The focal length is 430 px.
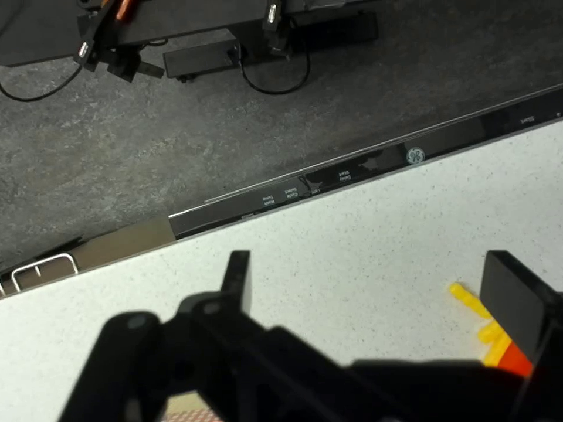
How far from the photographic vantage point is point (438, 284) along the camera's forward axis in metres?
0.463

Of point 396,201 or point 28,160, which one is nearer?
point 396,201

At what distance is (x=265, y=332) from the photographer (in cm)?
9.8

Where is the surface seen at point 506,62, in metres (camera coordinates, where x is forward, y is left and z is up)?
(1.219, -0.637, 0.421)

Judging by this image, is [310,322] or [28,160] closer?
[310,322]

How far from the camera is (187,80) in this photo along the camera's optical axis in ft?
4.370

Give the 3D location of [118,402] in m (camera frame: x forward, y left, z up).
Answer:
(0.083, 0.031, -0.037)

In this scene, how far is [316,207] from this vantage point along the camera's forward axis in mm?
464

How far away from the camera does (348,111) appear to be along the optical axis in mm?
1292

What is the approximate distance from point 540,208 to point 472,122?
0.395ft

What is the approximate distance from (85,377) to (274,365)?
40 millimetres

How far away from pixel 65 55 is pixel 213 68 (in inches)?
28.16

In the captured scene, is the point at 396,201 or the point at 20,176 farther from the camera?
the point at 20,176

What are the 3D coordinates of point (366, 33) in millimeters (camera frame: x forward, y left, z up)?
(1207, -239, 497)

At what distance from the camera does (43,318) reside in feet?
1.749

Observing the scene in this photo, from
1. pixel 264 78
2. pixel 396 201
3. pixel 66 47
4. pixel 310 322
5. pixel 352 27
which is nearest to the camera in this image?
pixel 396 201

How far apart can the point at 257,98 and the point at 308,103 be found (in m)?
0.155

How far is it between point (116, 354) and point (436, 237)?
16.12 inches

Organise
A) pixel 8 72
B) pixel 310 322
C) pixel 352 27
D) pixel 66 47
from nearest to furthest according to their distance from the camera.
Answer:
pixel 310 322 → pixel 66 47 → pixel 352 27 → pixel 8 72

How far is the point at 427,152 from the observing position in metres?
0.497

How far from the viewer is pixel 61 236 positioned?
4.889ft

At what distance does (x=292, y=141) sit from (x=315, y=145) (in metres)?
0.071

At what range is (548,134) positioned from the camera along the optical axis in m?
0.424
